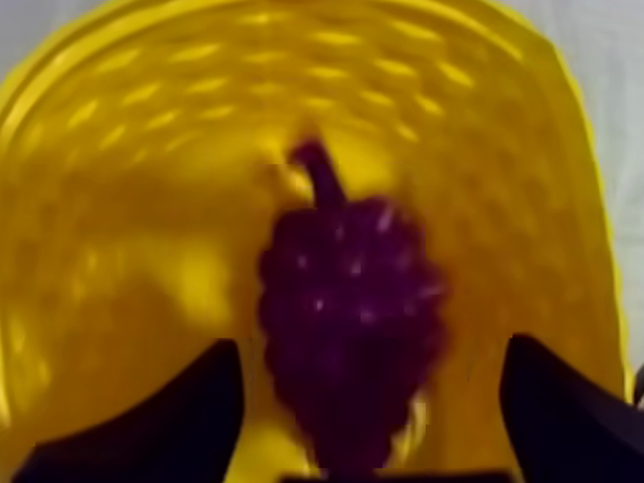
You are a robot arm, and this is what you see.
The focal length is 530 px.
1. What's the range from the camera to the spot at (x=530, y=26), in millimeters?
150 millimeters.
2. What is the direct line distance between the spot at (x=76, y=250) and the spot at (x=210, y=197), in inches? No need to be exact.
3 inches.
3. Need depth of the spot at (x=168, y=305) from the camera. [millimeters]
237 millimeters.
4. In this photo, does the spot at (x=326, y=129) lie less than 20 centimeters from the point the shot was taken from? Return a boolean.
False
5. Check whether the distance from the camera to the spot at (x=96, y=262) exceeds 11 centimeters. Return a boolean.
True
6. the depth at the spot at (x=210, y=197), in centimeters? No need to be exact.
25 centimeters.
